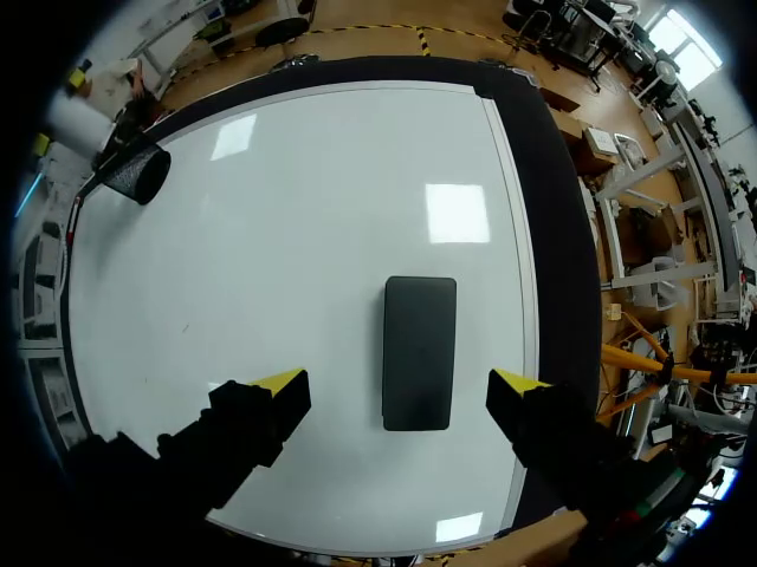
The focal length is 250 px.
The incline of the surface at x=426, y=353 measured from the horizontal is 2°.
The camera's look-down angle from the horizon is 84°.
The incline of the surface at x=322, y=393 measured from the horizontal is 0°.
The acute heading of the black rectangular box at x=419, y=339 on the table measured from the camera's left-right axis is 88°.
